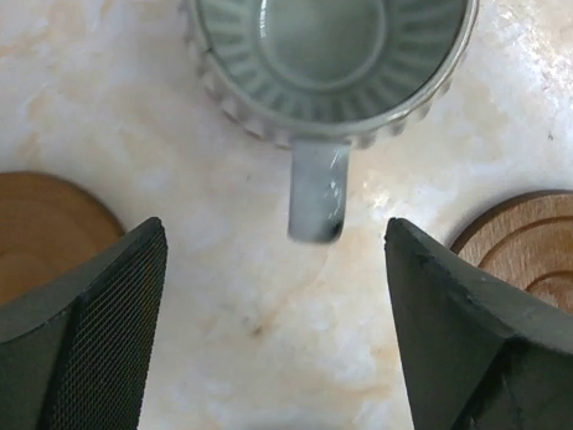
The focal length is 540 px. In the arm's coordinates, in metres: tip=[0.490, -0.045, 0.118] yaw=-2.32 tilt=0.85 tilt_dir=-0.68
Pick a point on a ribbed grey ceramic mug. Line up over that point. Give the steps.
Ribbed grey ceramic mug: at (330, 1)
Where the gripper would land: (281, 222)
Error right in the image ≈ 0.017 m
Error up in the image ≈ 0.085 m
Image right, in the arm's axes = (cos(yaw), sin(yaw)) = (cos(-2.32), sin(-2.32)) = (-0.681, -0.732)
Image up, in the arm's axes = (-sin(yaw), cos(yaw)) = (0.732, -0.681)
Move = error right * image right + error up * image up = 0.017 * (-0.681, -0.732) + 0.085 * (0.732, -0.681) = (0.051, -0.070) m
Goal = tip + move = (0.490, -0.045) + (0.051, -0.070) = (0.541, -0.115) m
Distance to move = sqrt(0.051^2 + (-0.070)^2) = 0.087 m
Lined up before the move (within 0.02 m)? 0.087 >= 0.02, so no
